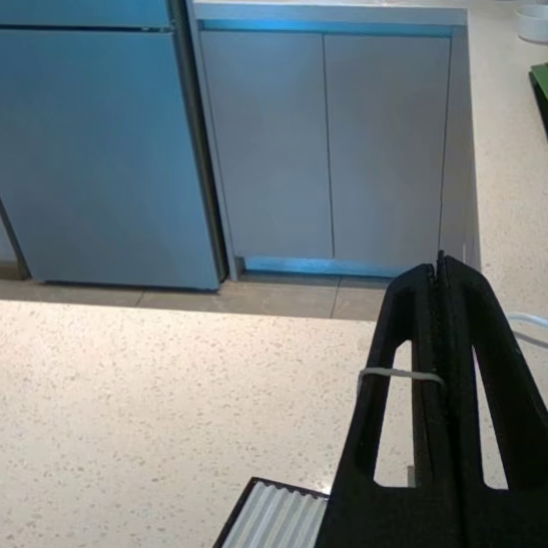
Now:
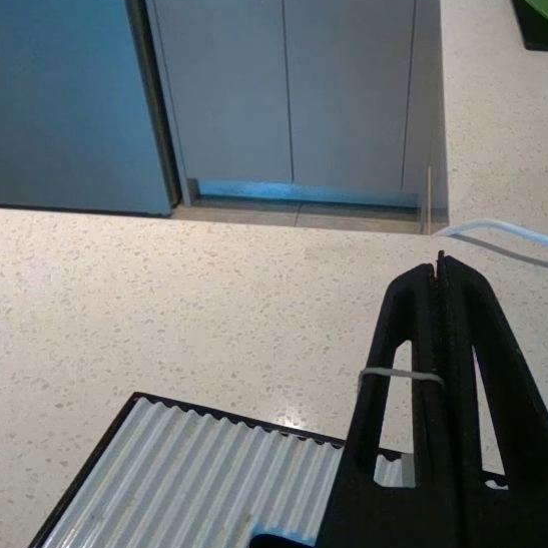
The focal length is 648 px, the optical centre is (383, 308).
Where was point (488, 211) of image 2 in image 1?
[518, 304]
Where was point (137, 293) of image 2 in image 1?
[216, 380]
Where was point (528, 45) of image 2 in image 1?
out of view
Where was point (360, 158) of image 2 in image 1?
[397, 235]
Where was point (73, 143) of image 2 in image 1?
[132, 226]
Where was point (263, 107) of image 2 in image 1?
[307, 190]
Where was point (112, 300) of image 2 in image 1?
[195, 386]
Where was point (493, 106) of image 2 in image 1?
[521, 204]
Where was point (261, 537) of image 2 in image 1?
out of view
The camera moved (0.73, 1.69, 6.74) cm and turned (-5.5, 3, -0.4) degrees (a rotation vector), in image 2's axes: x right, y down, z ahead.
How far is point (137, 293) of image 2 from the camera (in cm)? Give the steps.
In image 1: (216, 380)
Lens distortion: small
With the camera's turn undone = (216, 380) rotated by (5.5, -3, 0.4) degrees = (180, 317)
Shift in x = 180 − 137 = 43 px
Pixels from centre = 180 − 383 = -203 px
Depth = (focal length × move right − pixels from centre × move ahead) / shift = (648 × 0.73 − (-203) × 6.74) / 43 = (473.04 − (-1368.22)) / 43 = 1841.26 / 43 = 42.8 cm
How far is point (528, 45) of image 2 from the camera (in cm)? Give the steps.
In image 1: out of view, so can't triangulate
Estimated depth ≈ 74.5 cm
